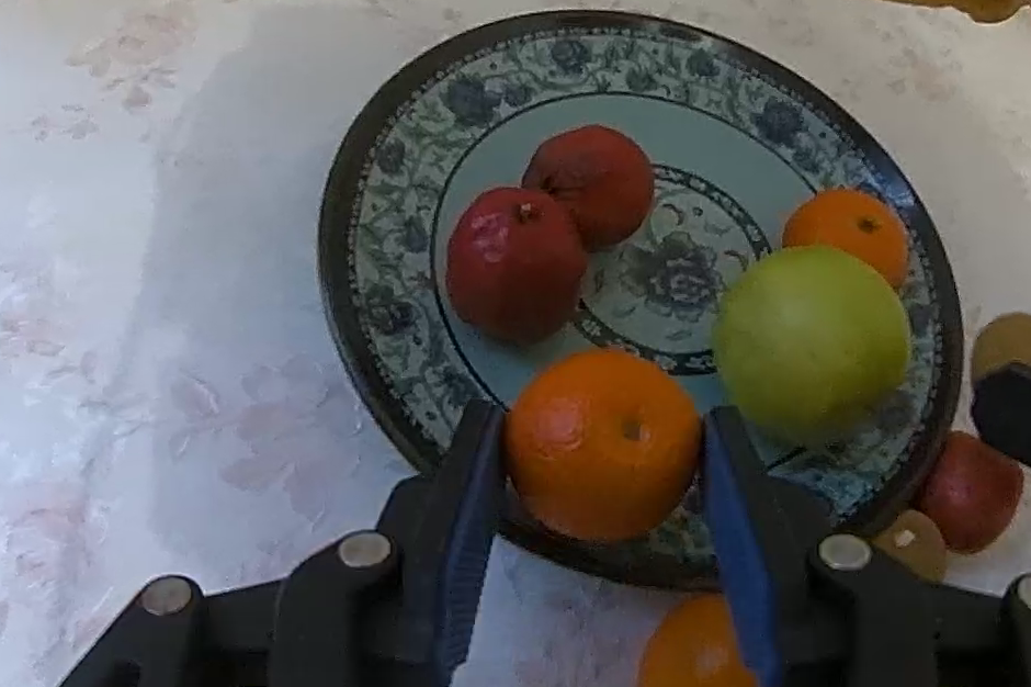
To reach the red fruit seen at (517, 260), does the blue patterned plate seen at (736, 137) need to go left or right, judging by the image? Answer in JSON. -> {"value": "left"}
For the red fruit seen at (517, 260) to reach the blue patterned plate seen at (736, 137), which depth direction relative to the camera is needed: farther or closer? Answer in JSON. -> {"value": "farther"}
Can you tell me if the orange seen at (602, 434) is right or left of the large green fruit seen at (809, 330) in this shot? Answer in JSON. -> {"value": "left"}
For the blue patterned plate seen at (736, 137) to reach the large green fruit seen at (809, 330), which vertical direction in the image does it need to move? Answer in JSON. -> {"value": "down"}
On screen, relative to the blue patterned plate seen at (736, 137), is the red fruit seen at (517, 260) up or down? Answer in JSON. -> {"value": "down"}
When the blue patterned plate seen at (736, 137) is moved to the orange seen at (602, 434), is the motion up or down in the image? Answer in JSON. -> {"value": "down"}
